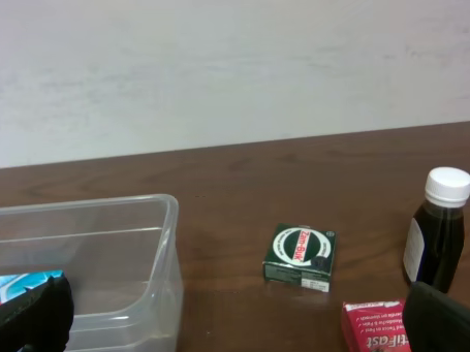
Does the white cap lie on the left-hand or right-hand side of the gripper? Answer in a sentence.
=> The side of the gripper that the white cap is on is the right.
How far ahead of the fingertips, in the direction they point, is the small green box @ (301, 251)? Answer in a sentence.
=> Projected onto the approach axis, the distance from the fingertips to the small green box comes to 19.5 cm.
Does the end effector have to travel left to line up with the small green box?
=> no
